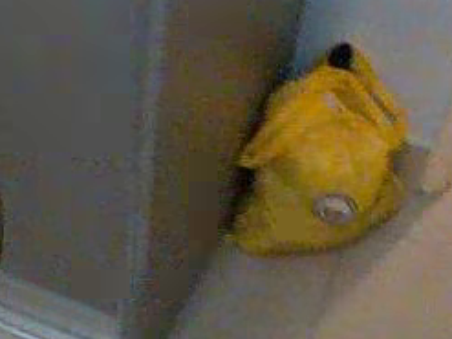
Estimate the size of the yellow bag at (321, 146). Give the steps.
Real span: about 30.8 cm
Endpoints: (314, 252), (329, 49)
Span in the image = sqrt((329 - 314)^2 + (252 - 49)^2) = 204 px
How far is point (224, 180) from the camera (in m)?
1.005
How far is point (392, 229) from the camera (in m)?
1.190
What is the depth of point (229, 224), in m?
1.110
